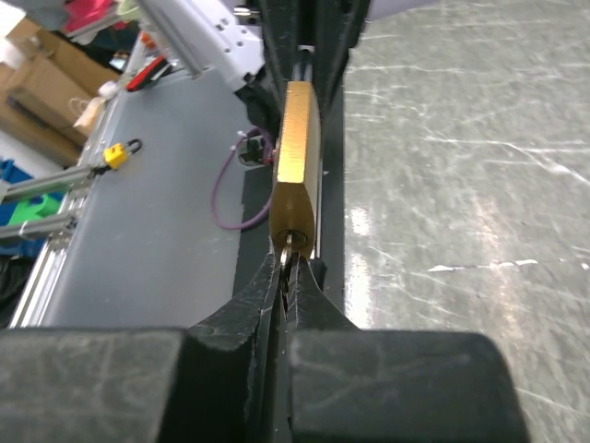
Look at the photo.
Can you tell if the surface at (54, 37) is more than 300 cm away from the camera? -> no
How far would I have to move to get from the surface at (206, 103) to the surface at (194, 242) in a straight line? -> 32.4 cm
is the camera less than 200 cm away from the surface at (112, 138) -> yes
